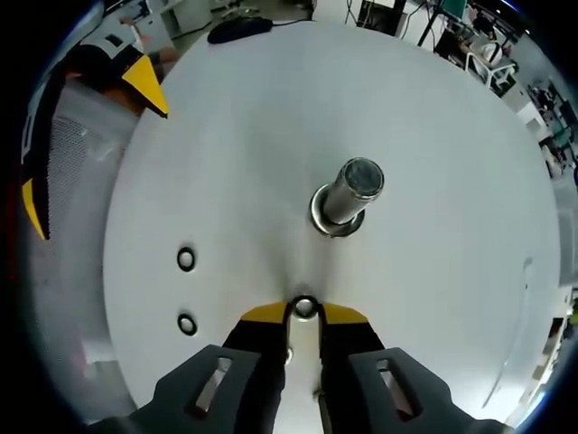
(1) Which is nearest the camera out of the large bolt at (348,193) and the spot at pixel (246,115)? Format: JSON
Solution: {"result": "large bolt at (348,193)"}
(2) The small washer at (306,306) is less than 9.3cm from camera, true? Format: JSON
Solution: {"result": false}
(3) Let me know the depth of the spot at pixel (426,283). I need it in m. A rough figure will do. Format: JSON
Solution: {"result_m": 0.12}
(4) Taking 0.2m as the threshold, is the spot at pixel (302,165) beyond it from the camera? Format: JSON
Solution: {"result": false}
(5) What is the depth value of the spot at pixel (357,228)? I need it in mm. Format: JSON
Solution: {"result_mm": 116}
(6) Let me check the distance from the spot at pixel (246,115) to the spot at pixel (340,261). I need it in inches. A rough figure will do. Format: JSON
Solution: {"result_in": 6}
